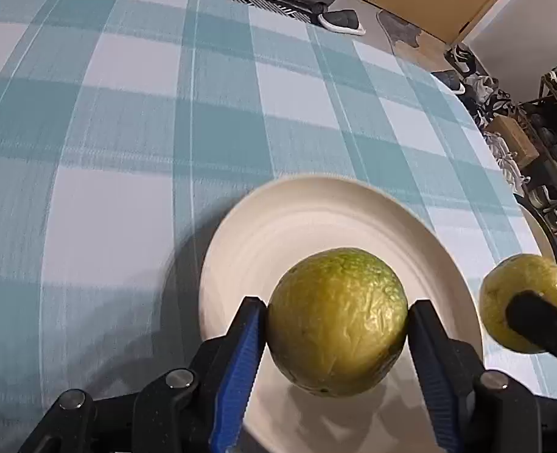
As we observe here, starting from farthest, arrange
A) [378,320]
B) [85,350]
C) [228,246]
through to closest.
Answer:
1. [228,246]
2. [85,350]
3. [378,320]

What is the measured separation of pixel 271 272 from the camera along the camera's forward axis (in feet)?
0.87

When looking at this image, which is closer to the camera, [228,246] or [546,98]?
[228,246]

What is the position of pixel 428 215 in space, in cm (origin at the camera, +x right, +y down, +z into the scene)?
(16.3, -1.1, 38.7)

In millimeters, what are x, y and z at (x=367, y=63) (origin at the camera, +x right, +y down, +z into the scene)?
(131, -248, 521)

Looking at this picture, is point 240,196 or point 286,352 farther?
point 240,196

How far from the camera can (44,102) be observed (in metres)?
0.26

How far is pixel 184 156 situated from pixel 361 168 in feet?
0.60

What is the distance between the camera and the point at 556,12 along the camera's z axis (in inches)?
76.25

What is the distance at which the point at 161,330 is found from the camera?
22.1cm

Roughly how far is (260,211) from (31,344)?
0.18 meters

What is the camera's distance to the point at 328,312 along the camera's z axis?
0.350 ft

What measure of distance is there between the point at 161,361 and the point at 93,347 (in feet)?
0.14

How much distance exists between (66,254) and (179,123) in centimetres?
15.1

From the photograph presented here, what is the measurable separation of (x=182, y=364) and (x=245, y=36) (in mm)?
377

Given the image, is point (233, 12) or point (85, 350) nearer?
point (85, 350)

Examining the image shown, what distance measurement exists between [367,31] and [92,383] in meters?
2.47

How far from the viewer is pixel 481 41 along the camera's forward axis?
2.65 m

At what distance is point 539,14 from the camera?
2092 millimetres

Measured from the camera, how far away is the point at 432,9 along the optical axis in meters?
2.60

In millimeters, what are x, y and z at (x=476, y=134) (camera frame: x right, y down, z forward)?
(341, -161, 574)

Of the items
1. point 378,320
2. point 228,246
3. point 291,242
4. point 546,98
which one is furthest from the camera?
point 546,98

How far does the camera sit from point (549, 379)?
33.6 centimetres
